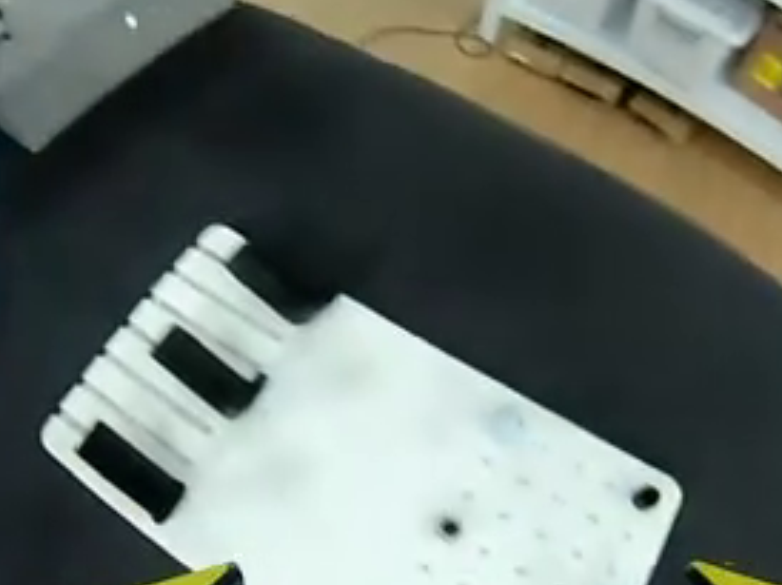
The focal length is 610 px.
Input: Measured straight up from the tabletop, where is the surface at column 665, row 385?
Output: 0.0 inches
